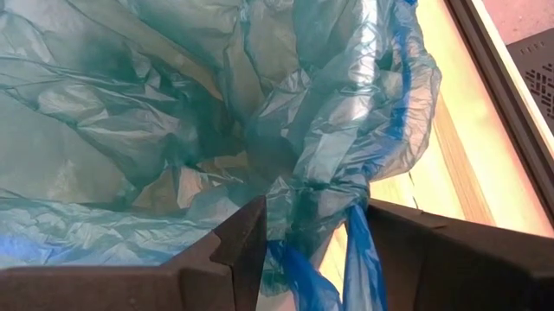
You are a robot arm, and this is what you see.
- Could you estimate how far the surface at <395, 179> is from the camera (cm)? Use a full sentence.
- From the lens, the surface at <395, 179> is about 36.1 centimeters away.
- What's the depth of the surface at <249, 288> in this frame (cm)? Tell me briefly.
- The surface at <249, 288> sits 7.5 centimeters from the camera.
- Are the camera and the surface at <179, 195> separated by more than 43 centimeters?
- No.
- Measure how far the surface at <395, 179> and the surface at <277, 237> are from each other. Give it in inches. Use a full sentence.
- The segment joining the surface at <395, 179> and the surface at <277, 237> has a length of 11.9 inches.
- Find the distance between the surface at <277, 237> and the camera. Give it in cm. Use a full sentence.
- From where the picture was taken, the surface at <277, 237> is about 9.9 centimeters away.
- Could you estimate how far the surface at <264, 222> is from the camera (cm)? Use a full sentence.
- In this image, the depth of the surface at <264, 222> is roughly 9.4 centimeters.
